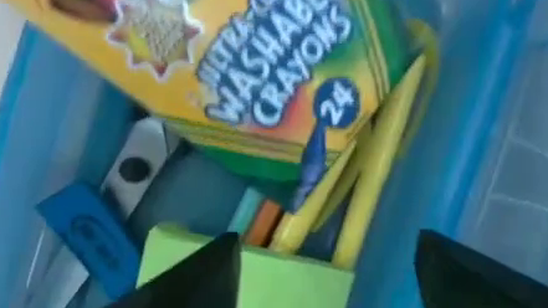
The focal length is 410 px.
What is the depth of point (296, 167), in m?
0.123
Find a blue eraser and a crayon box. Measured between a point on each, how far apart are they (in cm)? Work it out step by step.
Blue eraser: at (88, 234), depth ≈ 14.2 cm
Crayon box: at (225, 55), depth ≈ 10.7 cm
Offset across the image ≈ 7.5 cm
Depth offset = 14.2 - 10.7 = 3.5 cm
Straight-line distance = √(offset across the image² + depth offset²) = √(7.5² + 3.5²) = 8.3 cm
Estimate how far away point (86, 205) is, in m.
0.143
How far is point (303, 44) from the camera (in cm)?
11.4
